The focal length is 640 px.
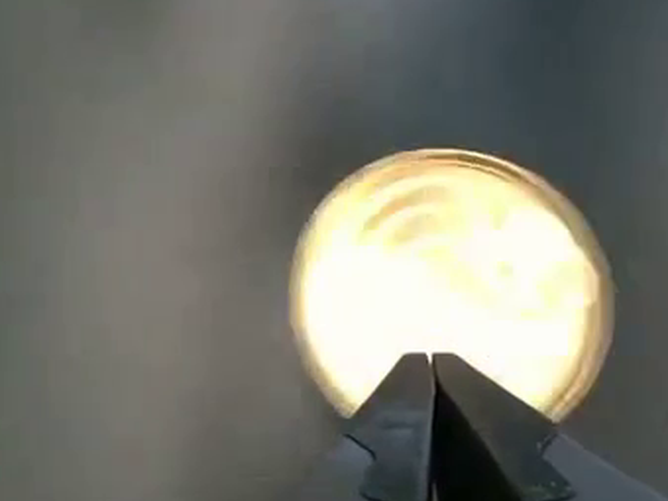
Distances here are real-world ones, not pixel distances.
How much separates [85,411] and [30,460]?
0.02 meters

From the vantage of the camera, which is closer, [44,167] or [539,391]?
[539,391]

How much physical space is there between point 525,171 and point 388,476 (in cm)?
17.0

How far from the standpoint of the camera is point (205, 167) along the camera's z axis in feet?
0.72

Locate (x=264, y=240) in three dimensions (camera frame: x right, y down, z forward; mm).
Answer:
(-22, -3, 211)

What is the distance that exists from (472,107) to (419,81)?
21mm

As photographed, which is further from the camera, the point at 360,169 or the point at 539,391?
the point at 360,169

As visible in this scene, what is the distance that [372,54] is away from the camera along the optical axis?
23.3cm

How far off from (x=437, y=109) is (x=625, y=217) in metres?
0.08

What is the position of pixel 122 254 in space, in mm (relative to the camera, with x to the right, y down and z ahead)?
(-67, 1, 209)

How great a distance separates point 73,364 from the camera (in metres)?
0.20

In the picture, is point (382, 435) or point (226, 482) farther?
point (226, 482)

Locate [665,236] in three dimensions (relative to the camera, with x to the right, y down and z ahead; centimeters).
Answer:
(11.5, -0.5, 21.4)

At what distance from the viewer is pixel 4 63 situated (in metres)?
0.23

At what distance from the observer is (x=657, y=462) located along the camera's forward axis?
0.627 feet

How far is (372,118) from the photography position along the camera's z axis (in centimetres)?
22.5

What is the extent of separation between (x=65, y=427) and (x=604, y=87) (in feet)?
0.71

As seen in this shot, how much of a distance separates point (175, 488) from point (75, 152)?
114 millimetres

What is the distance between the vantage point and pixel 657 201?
21.8cm

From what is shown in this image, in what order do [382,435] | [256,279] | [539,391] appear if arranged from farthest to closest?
[256,279], [539,391], [382,435]

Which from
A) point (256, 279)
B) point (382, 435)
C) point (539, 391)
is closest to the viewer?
point (382, 435)

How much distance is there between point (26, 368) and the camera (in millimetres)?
198

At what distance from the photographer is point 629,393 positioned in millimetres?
197
